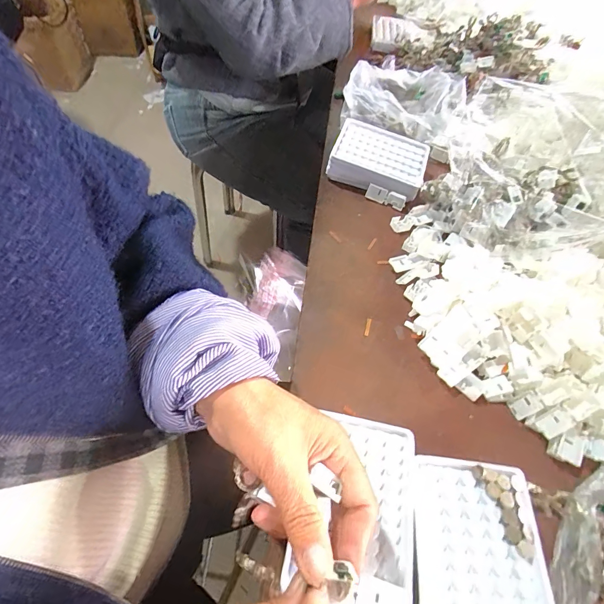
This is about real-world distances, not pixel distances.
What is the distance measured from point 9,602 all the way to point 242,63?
732 millimetres

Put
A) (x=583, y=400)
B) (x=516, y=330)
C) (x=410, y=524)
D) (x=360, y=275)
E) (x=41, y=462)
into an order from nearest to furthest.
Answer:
(x=41, y=462) < (x=410, y=524) < (x=583, y=400) < (x=516, y=330) < (x=360, y=275)

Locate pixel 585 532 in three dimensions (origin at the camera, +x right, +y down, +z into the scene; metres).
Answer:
(0.230, 0.186, 0.286)

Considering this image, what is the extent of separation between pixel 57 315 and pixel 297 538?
7.14 inches

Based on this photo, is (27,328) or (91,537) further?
(91,537)

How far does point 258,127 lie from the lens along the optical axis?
2.645ft

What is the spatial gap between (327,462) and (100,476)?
0.17 m

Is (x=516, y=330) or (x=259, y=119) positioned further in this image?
(x=259, y=119)

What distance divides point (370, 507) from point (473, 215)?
36.2 centimetres

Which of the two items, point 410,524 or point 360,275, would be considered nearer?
point 410,524

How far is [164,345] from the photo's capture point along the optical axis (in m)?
0.26

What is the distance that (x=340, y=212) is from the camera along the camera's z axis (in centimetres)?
48.5

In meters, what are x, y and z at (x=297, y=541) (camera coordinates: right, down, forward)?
(-0.002, 0.131, 0.194)

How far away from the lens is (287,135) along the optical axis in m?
0.86

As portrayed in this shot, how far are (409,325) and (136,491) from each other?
311 millimetres

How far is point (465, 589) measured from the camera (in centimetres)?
25.5

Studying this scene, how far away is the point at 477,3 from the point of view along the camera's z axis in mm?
970

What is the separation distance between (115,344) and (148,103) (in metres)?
2.34

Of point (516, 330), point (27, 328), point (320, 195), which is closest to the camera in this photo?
point (27, 328)

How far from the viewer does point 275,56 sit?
593 mm

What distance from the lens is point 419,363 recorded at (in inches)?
14.49

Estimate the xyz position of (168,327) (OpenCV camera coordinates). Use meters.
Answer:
(-0.098, 0.019, 0.261)

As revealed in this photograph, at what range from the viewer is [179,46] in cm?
73.1
